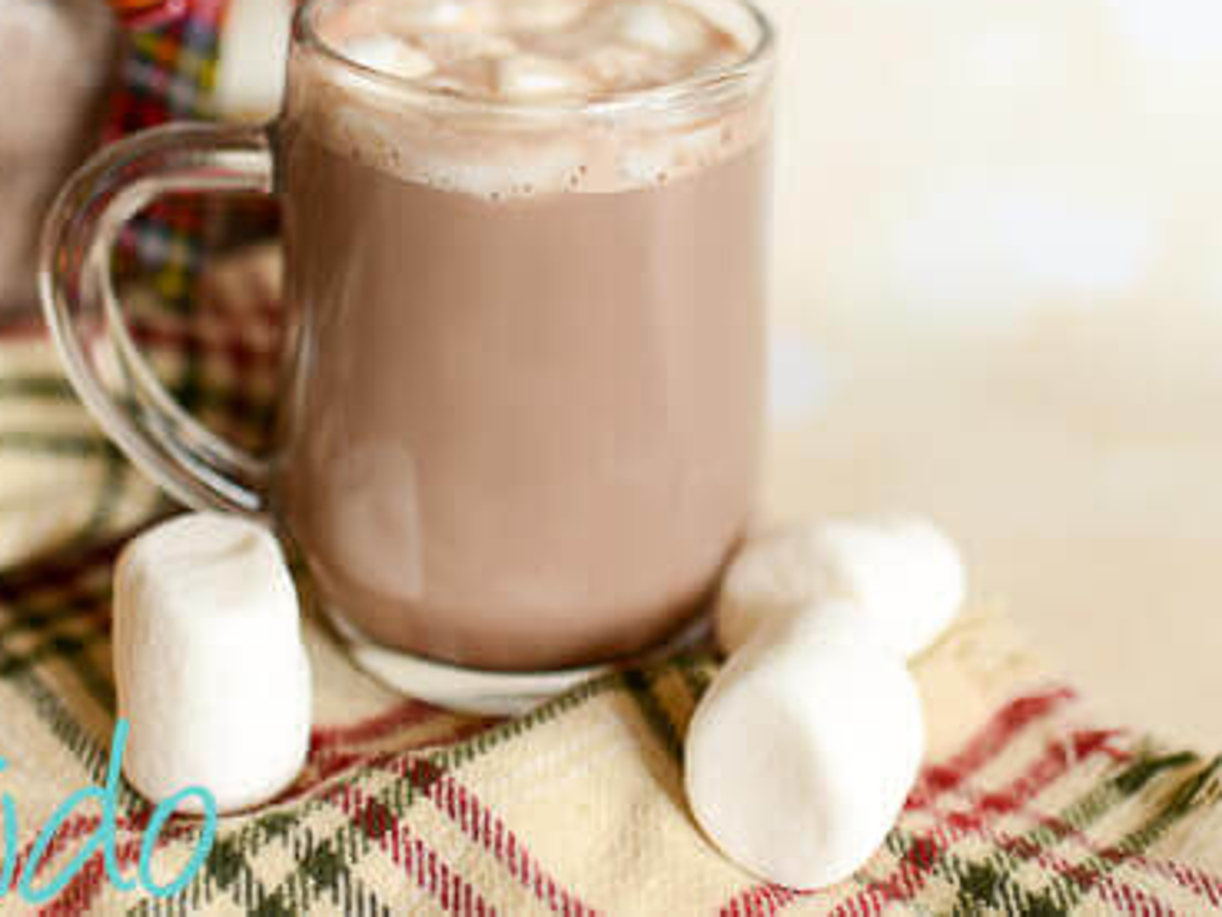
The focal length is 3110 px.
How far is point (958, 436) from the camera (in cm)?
63.7
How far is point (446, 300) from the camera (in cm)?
49.0
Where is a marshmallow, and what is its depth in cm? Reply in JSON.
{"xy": [210, 662], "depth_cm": 47.6}
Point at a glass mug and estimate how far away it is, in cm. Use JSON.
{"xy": [473, 333], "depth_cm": 49.1}
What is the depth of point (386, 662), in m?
0.52
